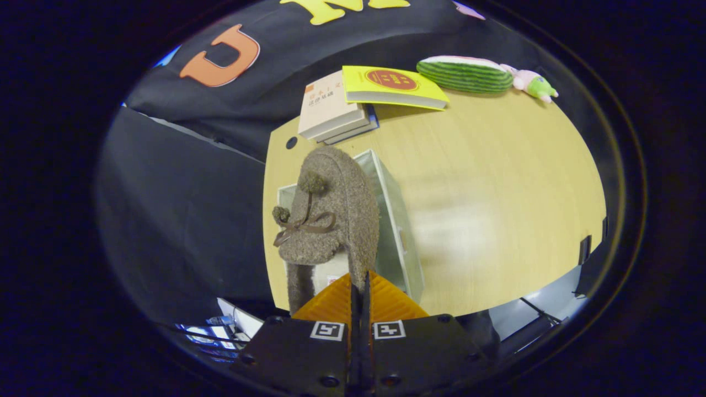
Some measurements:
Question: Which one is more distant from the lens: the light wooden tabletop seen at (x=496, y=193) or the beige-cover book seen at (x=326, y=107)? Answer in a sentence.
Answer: Of the light wooden tabletop seen at (x=496, y=193) and the beige-cover book seen at (x=326, y=107), the more distant from the viewpoint is the beige-cover book.

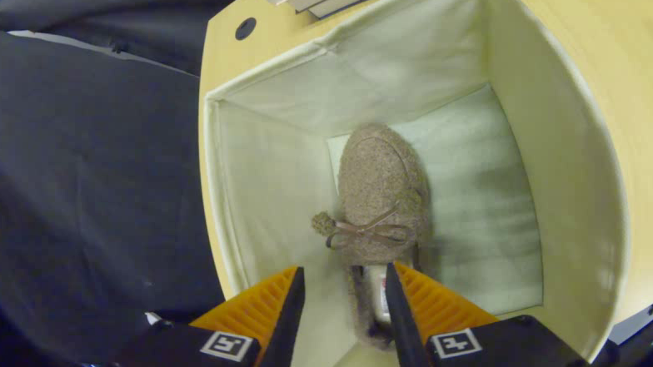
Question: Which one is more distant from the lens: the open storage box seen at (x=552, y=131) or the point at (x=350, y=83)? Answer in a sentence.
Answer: Of the open storage box seen at (x=552, y=131) and the point at (x=350, y=83), the more distant from the viewpoint is the point at (x=350, y=83).

